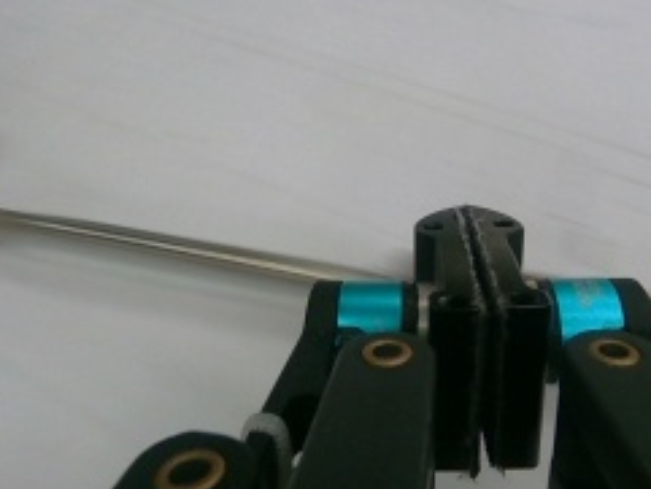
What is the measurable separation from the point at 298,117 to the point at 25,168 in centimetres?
8.0

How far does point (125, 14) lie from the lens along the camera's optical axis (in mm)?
222

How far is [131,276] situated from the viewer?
6.06 inches

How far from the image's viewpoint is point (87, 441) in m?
0.131

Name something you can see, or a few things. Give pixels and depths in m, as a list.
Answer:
- stem (141, 239): 0.160 m

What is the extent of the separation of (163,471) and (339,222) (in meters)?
0.106

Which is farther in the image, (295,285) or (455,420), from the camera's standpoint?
(295,285)

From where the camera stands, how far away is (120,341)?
0.143 meters

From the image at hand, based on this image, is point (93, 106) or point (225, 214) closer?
point (225, 214)

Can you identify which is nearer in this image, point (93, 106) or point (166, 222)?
point (166, 222)

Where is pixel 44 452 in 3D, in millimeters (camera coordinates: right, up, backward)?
(-58, -43, -131)

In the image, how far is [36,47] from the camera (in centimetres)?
21.6

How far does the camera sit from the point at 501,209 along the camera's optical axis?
151 millimetres

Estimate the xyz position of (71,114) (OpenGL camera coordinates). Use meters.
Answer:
(-0.078, 0.040, -0.193)

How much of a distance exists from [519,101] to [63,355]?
0.461ft

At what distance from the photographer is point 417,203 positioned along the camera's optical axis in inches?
6.12

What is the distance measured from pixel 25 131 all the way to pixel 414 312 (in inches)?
6.27

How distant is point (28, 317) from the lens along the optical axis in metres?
0.151
